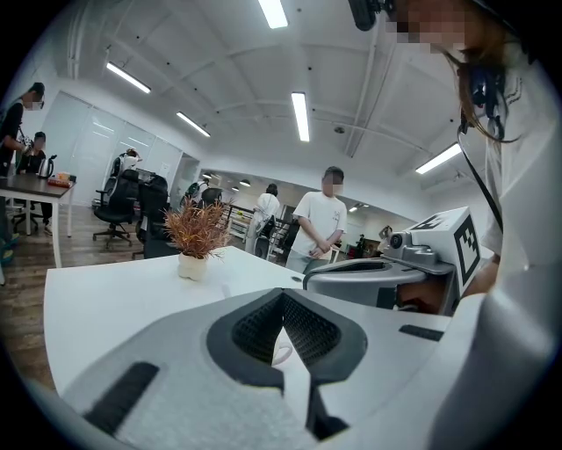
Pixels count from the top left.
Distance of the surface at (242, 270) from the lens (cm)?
58.6
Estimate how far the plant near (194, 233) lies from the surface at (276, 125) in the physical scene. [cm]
430.9
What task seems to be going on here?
Working with hand-held grippers at a table
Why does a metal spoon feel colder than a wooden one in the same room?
Metal conducts heat away from your hand faster than wood does.
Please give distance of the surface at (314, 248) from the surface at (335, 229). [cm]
26.7
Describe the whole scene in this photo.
A gripper with dark, textured jaws reaches over a white table in a large room with a white ceiling and long lights. A reddish-brown plant in a pale pot stands on the table, and another grey device with a black-and-white marker is on the right. Several people are around the room, along with black office chairs and another table on the left.
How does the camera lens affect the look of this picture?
It gives a wide fisheye view with curved lines and dark corners.
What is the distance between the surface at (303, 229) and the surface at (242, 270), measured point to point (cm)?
74.7
